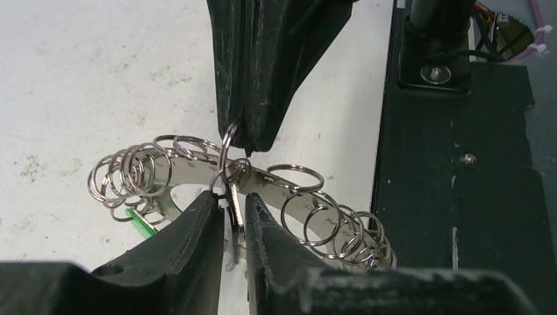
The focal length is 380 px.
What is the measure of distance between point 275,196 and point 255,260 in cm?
7.1

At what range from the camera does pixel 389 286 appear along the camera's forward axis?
34 mm

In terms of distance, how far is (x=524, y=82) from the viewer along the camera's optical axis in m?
0.408

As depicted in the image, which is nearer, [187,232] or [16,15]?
[187,232]

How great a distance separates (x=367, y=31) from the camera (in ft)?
1.554

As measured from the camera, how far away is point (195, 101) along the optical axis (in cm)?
42.6

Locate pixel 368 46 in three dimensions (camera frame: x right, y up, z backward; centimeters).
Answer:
(10.5, 13.0, -45.7)

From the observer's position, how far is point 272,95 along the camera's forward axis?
124 millimetres

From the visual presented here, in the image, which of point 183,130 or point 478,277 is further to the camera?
point 183,130

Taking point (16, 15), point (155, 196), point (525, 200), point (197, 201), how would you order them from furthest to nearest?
point (16, 15) > point (525, 200) > point (155, 196) > point (197, 201)

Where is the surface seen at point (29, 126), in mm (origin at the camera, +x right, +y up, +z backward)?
(-294, 36, -421)

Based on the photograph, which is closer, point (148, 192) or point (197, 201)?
point (197, 201)

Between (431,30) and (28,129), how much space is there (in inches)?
18.60

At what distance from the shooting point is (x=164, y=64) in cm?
46.5

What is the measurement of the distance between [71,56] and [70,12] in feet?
0.368

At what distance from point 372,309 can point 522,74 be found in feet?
1.526

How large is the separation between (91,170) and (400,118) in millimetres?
317

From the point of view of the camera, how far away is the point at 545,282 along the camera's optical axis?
29.6 cm

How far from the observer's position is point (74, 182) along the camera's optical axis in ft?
1.221

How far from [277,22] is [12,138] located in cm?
42.9

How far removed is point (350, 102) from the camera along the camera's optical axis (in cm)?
41.0

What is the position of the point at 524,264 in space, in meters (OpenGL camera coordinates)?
(0.187, -0.081, -0.304)

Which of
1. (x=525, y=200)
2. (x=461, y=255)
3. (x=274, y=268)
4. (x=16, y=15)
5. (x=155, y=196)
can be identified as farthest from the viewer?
(x=16, y=15)
